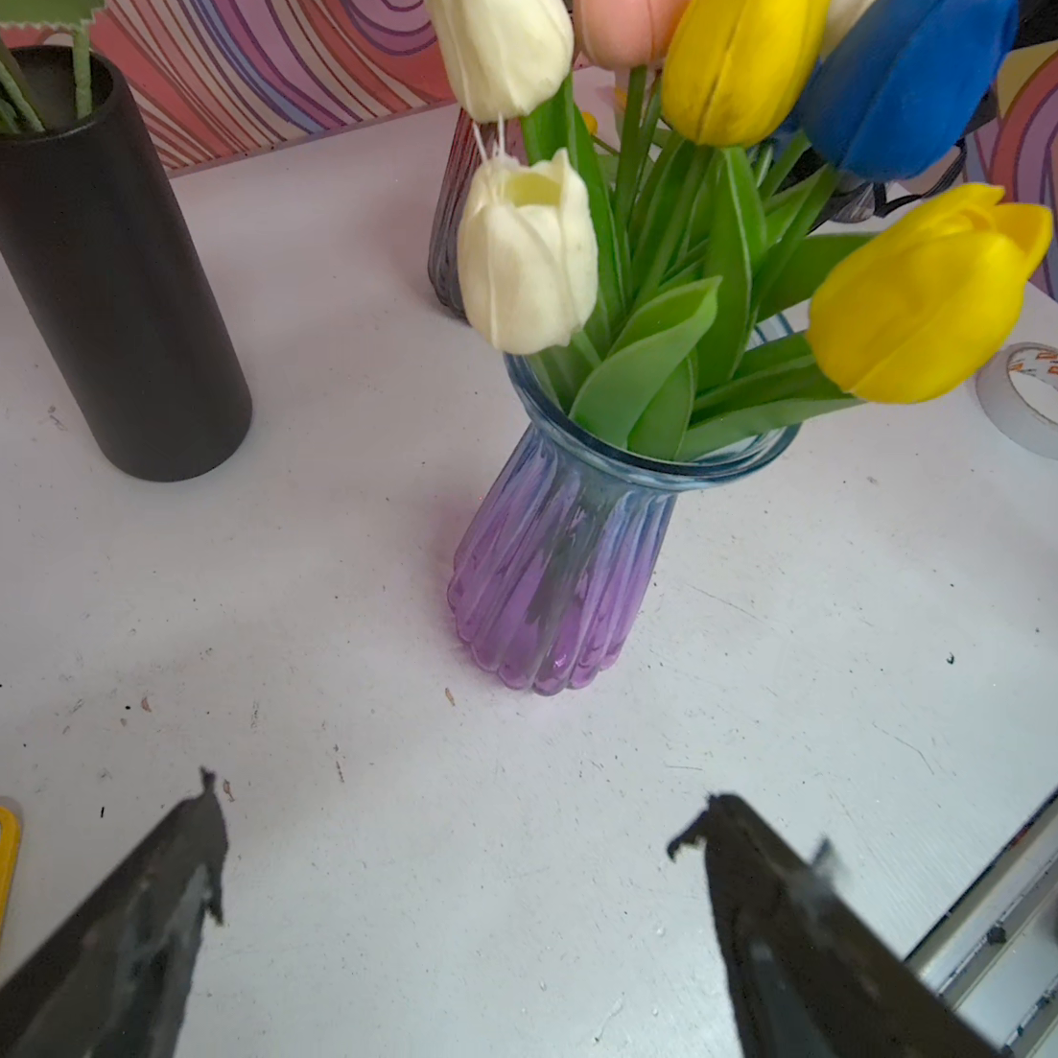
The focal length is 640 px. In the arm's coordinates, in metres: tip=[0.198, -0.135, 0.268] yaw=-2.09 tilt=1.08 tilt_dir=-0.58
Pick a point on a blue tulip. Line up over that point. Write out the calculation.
Blue tulip: pixel (889, 101)
Going straight down, the gripper lands at: (398, 914)
Gap right in the picture ≈ 0.086 m
Gap up in the picture ≈ 0.123 m
Picture right, in the arm's axes = (cos(yaw), sin(yaw)) = (cos(-2.09), sin(-2.09)) = (-0.496, -0.868)
Picture up, in the arm's axes = (-sin(yaw), cos(yaw)) = (0.868, -0.496)
Move = gap right · picture right + gap up · picture up = 0.086 · (-0.496, -0.868) + 0.123 · (0.868, -0.496) = (0.064, -0.136) m
New position = tip + move = (0.198, -0.135) + (0.064, -0.136) = (0.262, -0.271) m
Length of the move = √(0.064² + (-0.136)²) = 0.150 m
Already lined up (within 0.02 m)? 0.150 ≥ 0.02, so no
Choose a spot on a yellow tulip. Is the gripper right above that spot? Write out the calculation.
Yellow tulip: pixel (915, 308)
Going straight down, the gripper lands at: (398, 914)
Gap right in the picture ≈ 0.088 m
Gap up in the picture ≈ 0.085 m
Picture right, in the arm's axes = (cos(yaw), sin(yaw)) = (cos(-2.09), sin(-2.09)) = (-0.496, -0.868)
Picture up, in the arm's axes = (-sin(yaw), cos(yaw)) = (0.868, -0.496)
Move = gap right · picture right + gap up · picture up = 0.088 · (-0.496, -0.868) + 0.085 · (0.868, -0.496) = (0.030, -0.119) m
New position = tip + move = (0.198, -0.135) + (0.030, -0.119) = (0.228, -0.254) m
Length of the move = √(0.030² + (-0.119)²) = 0.123 m
Lined up (within 0.02 m)? 0.123 ≥ 0.02, so no
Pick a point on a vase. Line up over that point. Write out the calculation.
Vase: pixel (71, 188)
Going straight down, the gripper lands at: (398, 914)
Gap right in the picture ≈ -0.150 m
Gap up in the picture ≈ 0.225 m
Picture right, in the arm's axes = (cos(yaw), sin(yaw)) = (cos(-2.09), sin(-2.09)) = (-0.496, -0.868)
Picture up, in the arm's axes = (-sin(yaw), cos(yaw)) = (0.868, -0.496)
Move = gap right · picture right + gap up · picture up = -0.150 · (-0.496, -0.868) + 0.225 · (0.868, -0.496) = (0.270, 0.019) m
New position = tip + move = (0.198, -0.135) + (0.270, 0.019) = (0.468, -0.116) m
Length of the move = √(0.270² + 0.019²) = 0.271 m
Already lined up (within 0.02 m)? 0.271 ≥ 0.02, so no
